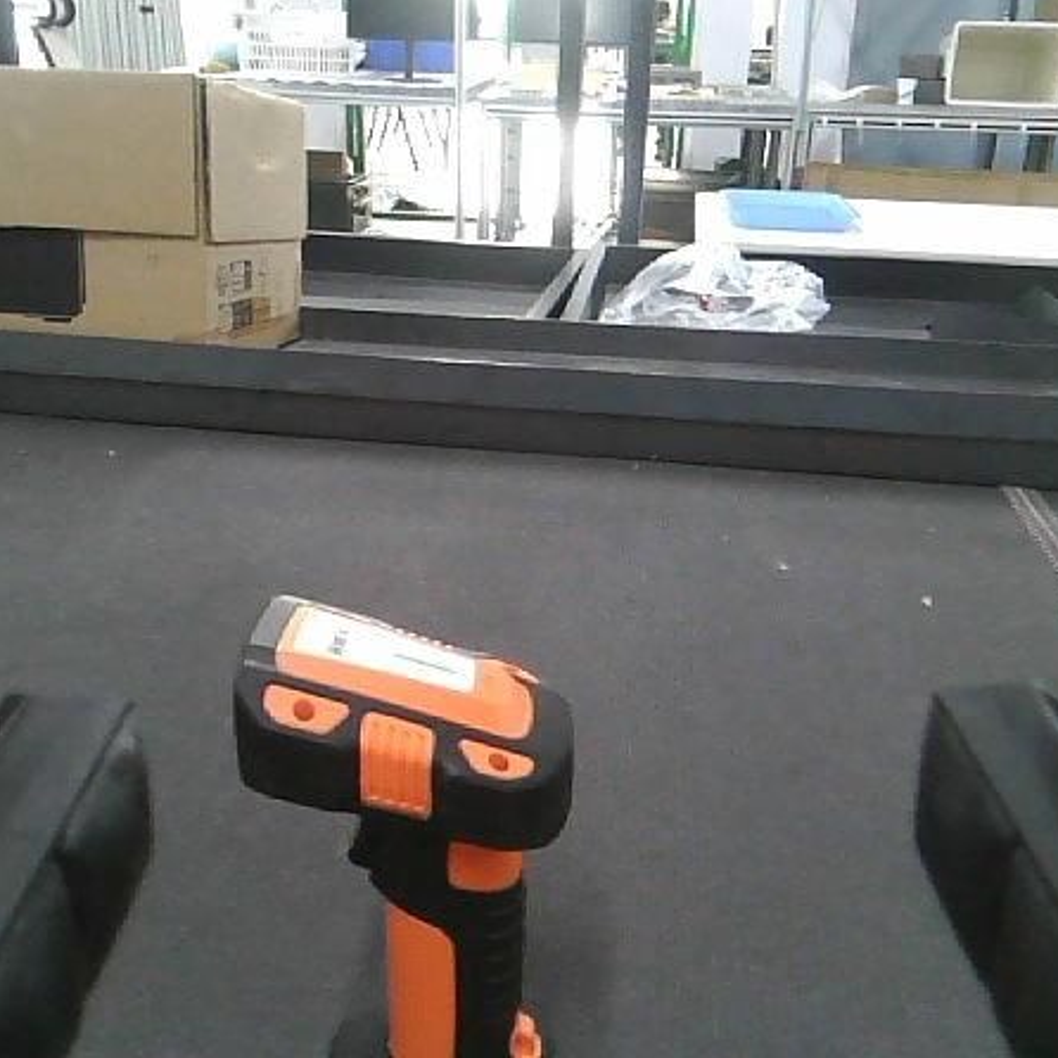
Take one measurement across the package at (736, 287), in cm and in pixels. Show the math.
True span ≈ 27.4 cm
Opposite edges: (631, 281), (820, 292)
Span in pixels = √((820 − 631)² + (292 − 281)²) = 189 px
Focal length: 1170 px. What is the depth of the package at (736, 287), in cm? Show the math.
Distance = focal length × true span / span in pixels = 1170 × 27.4 / 189 = 169.6 cm
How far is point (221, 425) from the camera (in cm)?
104.7
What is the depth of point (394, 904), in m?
0.37
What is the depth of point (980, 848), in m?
0.10
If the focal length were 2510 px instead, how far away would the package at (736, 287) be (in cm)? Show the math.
Distance = focal length × true span / span in pixels = 2510 × 27.4 / 189 = 363.9 cm
